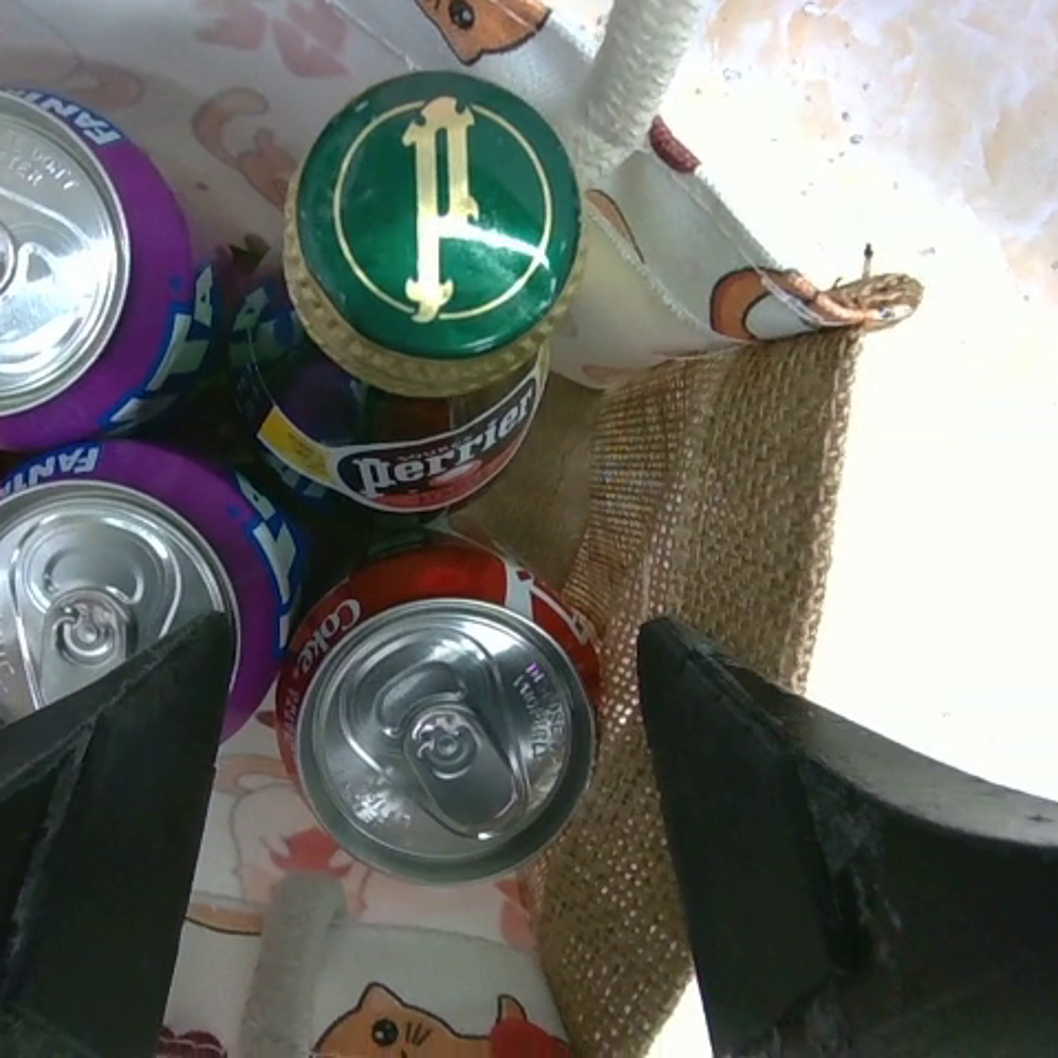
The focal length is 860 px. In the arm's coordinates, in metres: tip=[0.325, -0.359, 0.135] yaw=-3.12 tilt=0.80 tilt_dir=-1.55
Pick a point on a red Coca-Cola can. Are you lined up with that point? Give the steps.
Red Coca-Cola can: at (433, 739)
Where the gripper would land if lowered vertically: (437, 640)
Offset right in the picture ≈ 0.000 m
Offset up in the picture ≈ -0.017 m
Picture right, in the arm's axes = (cos(yaw), sin(yaw)) = (cos(-3.12), sin(-3.12)) = (-1.000, -0.022)
Picture up, in the arm's axes = (-sin(yaw), cos(yaw)) = (0.022, -1.000)
Move = offset right × picture right + offset up × picture up = 0.000 × (-1.000, -0.022) + (-0.017) × (0.022, -1.000) = (0.000, 0.017) m
New position = tip + move = (0.325, -0.359) + (0.000, 0.017) = (0.325, -0.342) m
Length of the move = √(0.000² + 0.017²) = 0.017 m
Lined up (within 0.02 m)? 0.017 < 0.02, so yes
